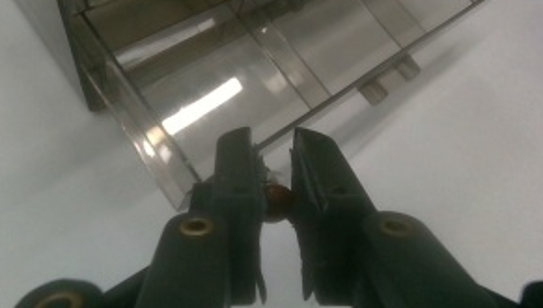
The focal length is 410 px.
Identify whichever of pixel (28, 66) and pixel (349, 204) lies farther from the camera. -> Pixel (28, 66).
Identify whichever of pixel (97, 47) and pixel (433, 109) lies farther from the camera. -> Pixel (433, 109).
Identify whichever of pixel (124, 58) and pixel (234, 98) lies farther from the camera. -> Pixel (234, 98).
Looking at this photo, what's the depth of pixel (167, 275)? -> 2.4 inches.
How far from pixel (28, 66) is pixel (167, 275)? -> 7.2 inches.
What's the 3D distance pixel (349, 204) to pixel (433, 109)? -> 7.9 inches.
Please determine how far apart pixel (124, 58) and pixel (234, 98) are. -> 2.6 inches.
